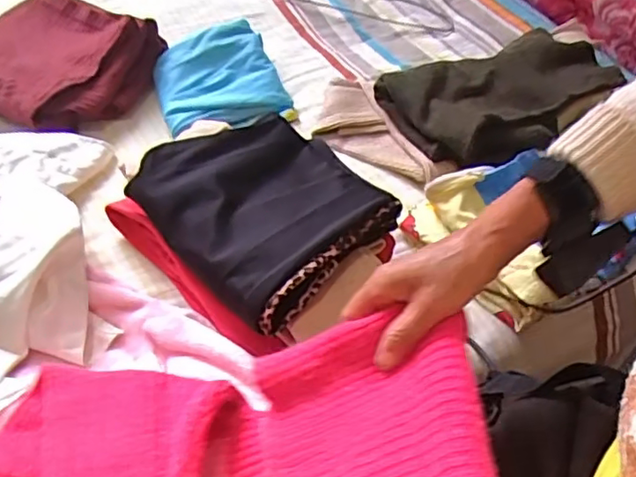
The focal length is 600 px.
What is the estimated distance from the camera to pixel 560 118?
0.725 meters

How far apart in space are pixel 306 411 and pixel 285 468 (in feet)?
0.139

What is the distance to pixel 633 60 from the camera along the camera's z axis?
0.854m

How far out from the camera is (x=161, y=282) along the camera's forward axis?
630mm

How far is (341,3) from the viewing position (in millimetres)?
956

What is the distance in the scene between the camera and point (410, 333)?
0.406 m

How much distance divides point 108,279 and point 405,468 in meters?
0.367

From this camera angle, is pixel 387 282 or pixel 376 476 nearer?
pixel 376 476

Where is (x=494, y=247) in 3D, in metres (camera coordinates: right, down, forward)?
(0.120, 0.007, 0.399)

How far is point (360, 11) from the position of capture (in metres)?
0.943

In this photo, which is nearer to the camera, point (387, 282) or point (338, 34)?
point (387, 282)

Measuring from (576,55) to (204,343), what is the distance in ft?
1.967

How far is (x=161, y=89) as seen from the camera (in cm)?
80.5

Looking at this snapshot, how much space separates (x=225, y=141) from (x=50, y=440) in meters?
0.326

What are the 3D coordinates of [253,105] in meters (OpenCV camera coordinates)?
(-0.079, -0.166, 0.774)

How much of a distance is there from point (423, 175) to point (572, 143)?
308mm

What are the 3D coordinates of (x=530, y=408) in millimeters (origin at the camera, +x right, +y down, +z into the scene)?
(165, 132, 449)

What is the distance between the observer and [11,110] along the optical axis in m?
0.742

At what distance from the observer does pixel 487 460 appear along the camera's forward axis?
1.098 ft

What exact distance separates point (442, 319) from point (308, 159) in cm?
29.2

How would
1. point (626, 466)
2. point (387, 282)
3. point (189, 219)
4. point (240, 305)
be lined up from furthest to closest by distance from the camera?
point (189, 219)
point (240, 305)
point (387, 282)
point (626, 466)

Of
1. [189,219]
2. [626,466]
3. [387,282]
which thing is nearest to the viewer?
[626,466]
